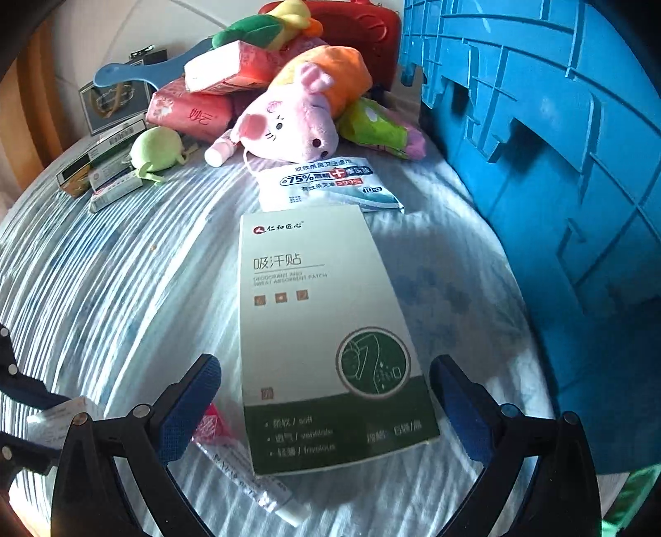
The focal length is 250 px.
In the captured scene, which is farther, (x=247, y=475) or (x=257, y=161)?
(x=257, y=161)

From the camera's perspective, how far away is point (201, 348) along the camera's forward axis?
119mm

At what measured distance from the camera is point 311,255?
0.126m

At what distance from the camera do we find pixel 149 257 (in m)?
0.161

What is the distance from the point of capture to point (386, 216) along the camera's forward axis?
202mm

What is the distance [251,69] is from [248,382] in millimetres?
349

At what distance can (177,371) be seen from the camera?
0.354ft

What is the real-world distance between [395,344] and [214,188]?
212 millimetres

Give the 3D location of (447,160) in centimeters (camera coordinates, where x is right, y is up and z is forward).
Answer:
(15.5, 15.4, 27.9)

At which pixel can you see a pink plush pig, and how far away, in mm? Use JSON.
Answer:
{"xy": [289, 124], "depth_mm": 212}

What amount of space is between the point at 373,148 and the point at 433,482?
1.053ft

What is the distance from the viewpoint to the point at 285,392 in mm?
87

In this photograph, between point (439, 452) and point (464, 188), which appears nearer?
point (439, 452)

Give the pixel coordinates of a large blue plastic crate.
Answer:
(558, 186)

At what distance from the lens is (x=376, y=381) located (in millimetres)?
91

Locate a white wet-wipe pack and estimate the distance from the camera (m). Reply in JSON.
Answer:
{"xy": [326, 182], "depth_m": 0.208}

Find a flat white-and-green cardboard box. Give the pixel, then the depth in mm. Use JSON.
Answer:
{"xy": [322, 331], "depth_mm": 103}

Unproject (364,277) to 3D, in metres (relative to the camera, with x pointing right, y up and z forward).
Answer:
(0.017, 0.001, 0.119)

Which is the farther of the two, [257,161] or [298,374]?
[257,161]

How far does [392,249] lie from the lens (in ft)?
0.585

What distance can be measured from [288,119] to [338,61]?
110 mm
